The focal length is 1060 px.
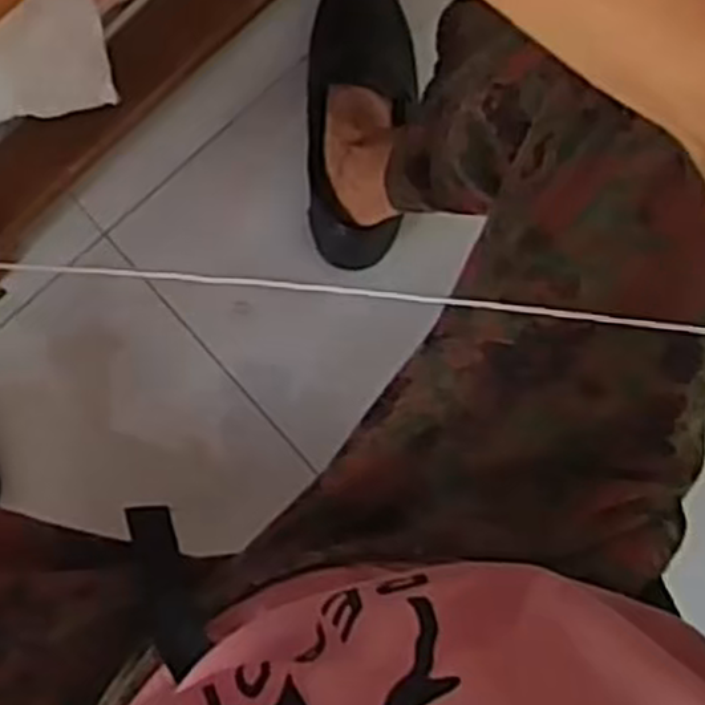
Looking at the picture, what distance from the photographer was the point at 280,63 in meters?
0.861

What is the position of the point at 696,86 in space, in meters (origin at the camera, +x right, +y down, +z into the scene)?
(0.085, -0.065, 0.276)

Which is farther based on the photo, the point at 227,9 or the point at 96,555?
the point at 227,9

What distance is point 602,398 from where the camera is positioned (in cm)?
51.6

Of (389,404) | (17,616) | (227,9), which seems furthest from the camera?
(227,9)

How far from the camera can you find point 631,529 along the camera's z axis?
1.690ft

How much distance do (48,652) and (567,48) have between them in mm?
364

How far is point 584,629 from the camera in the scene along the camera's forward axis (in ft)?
0.925

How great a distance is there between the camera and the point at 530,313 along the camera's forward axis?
51.3 centimetres

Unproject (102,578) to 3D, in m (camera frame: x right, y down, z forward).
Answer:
(-0.126, 0.114, 0.523)

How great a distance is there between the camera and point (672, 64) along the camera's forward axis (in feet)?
0.909

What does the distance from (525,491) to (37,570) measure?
0.241m

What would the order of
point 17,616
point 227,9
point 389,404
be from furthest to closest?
point 227,9
point 389,404
point 17,616

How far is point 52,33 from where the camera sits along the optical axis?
2.275 feet

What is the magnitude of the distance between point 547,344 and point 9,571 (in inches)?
11.16

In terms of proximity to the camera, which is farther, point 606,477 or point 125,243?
point 125,243

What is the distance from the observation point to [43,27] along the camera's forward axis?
68.9 cm

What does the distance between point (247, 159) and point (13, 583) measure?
45.5 centimetres

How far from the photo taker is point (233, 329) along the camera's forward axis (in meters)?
0.859

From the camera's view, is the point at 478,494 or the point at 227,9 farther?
the point at 227,9

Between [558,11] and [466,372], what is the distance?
0.824ft

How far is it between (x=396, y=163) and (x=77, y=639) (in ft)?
1.263

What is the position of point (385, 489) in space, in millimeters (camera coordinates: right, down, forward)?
(16, 67, 523)
